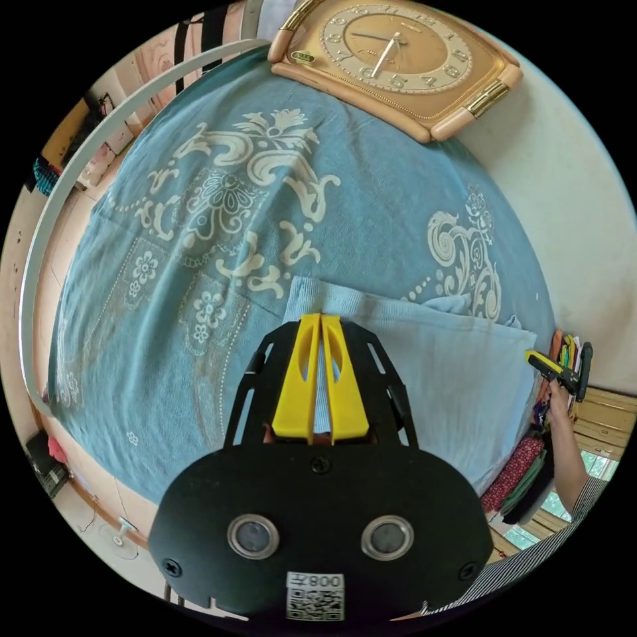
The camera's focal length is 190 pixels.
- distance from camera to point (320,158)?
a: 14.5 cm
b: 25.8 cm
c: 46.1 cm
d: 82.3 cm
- b
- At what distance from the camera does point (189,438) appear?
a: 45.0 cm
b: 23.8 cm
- b
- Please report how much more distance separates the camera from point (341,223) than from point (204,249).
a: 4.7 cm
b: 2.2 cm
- a
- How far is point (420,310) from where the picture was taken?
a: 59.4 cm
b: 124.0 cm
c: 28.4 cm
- c
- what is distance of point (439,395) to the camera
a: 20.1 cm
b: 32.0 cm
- b
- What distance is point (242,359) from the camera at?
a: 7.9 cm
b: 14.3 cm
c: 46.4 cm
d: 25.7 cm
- d
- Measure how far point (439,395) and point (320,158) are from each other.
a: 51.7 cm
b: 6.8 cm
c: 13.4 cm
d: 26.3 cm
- a
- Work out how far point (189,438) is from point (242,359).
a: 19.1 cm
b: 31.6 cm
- a
